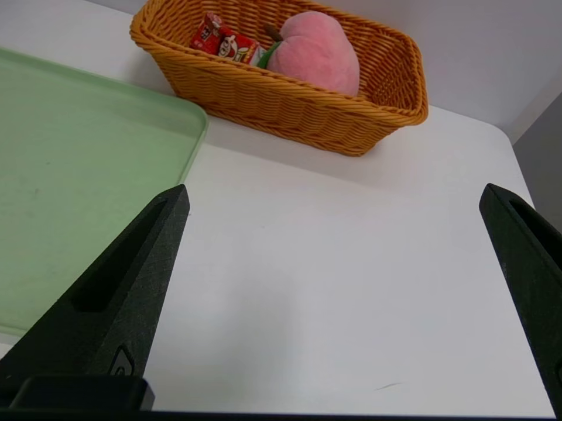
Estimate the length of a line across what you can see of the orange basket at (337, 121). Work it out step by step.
Actual span: about 28.8 cm
Edge pixels: (133, 20), (427, 108)
Span in the image = sqrt((427 - 133)^2 + (108 - 20)^2) = 307 px
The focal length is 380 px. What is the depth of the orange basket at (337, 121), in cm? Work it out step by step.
Distance from the camera = focal length * actual span / span in the image = 380 * 28.8 / 307 = 35.6 cm
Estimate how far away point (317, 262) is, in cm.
33.4
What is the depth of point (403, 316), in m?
0.322
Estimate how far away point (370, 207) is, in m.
0.392
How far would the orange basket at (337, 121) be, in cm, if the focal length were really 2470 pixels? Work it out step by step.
Distance from the camera = focal length * actual span / span in the image = 2470 * 28.8 / 307 = 231.7 cm
